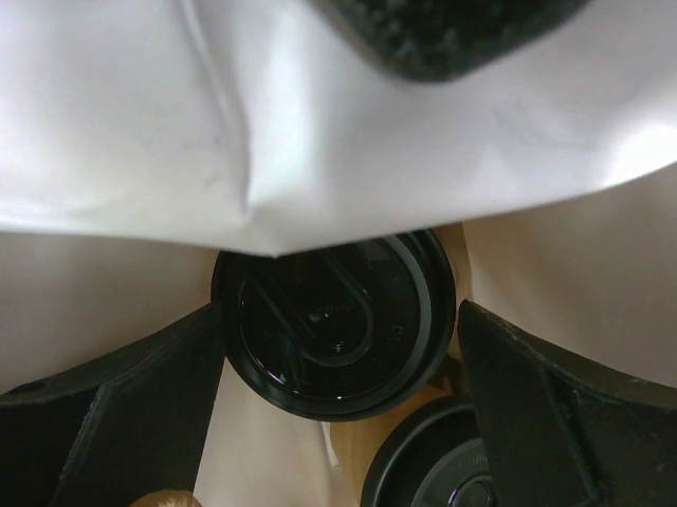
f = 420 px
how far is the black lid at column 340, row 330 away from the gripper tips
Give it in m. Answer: Around 0.011 meters
